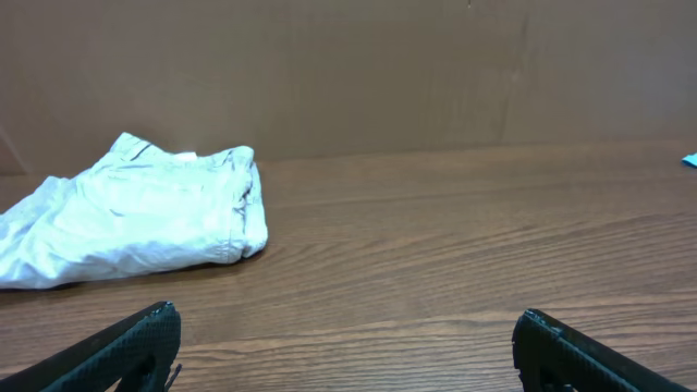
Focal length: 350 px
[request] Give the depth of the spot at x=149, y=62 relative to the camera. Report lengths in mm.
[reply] 510 mm
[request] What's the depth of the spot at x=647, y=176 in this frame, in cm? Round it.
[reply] 54 cm
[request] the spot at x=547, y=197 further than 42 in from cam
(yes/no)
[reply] no
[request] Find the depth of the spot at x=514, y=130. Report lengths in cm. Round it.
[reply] 64 cm
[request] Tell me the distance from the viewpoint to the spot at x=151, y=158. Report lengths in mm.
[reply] 524 mm
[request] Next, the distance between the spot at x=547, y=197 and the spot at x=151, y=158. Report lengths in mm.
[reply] 573 mm
